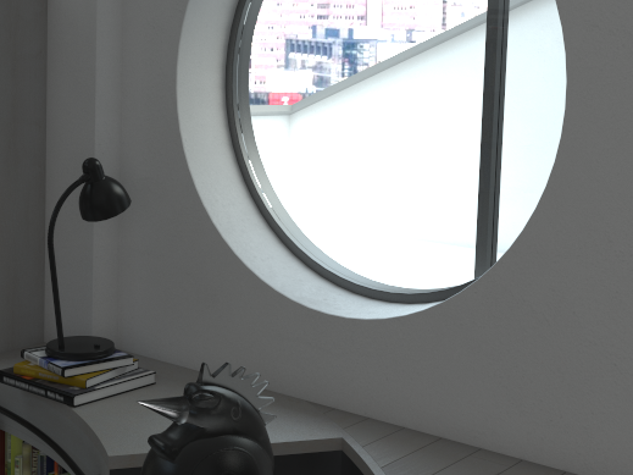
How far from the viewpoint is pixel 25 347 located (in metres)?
4.09

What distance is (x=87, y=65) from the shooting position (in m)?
3.88

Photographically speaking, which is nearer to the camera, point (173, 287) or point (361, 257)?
point (173, 287)

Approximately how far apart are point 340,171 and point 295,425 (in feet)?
67.7

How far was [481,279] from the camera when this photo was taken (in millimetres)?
3151

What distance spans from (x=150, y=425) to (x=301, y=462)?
1.54 ft

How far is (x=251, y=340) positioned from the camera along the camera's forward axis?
3.71 meters

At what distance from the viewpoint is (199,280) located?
3829 millimetres

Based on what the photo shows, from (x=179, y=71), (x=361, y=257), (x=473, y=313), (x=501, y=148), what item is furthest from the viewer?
(x=501, y=148)

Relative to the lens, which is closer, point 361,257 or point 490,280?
point 490,280

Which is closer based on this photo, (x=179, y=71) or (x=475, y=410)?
(x=475, y=410)

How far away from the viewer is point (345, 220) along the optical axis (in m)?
23.9

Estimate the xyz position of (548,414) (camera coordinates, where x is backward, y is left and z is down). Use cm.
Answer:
(-307, -64, 49)

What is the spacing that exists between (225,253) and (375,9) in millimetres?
30891

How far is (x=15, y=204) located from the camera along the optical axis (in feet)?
13.0

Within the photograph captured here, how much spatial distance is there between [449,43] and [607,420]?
68.4 feet

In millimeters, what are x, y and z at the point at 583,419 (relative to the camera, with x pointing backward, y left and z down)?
(-3012, -727, 493)

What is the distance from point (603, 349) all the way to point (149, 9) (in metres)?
1.98

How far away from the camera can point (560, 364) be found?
3034 millimetres

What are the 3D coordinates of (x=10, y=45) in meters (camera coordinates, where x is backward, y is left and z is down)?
(-3.86, 1.11, -0.69)

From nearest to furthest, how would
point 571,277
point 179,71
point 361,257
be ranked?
point 571,277 < point 179,71 < point 361,257

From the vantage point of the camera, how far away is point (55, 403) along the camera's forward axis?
352 centimetres

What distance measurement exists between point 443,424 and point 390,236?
20.4 meters
